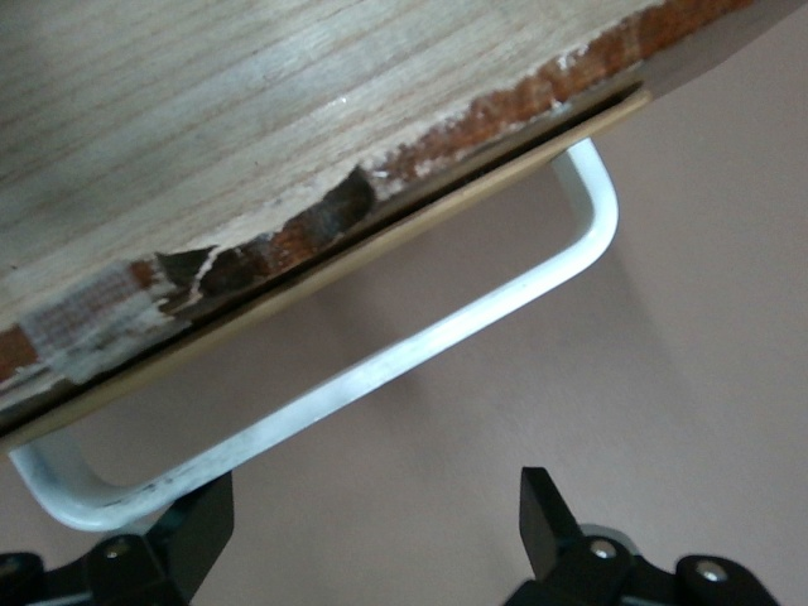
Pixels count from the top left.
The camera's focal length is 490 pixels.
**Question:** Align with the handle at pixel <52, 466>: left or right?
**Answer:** left

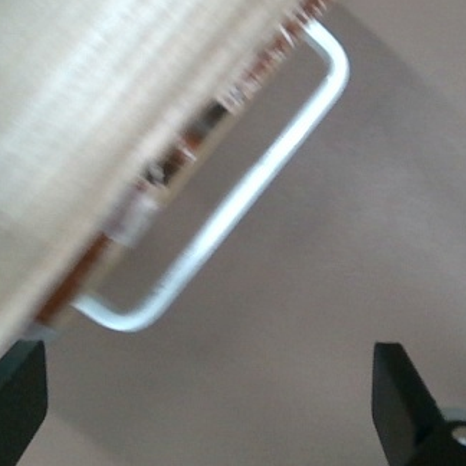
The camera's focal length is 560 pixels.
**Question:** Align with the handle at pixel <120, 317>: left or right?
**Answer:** left

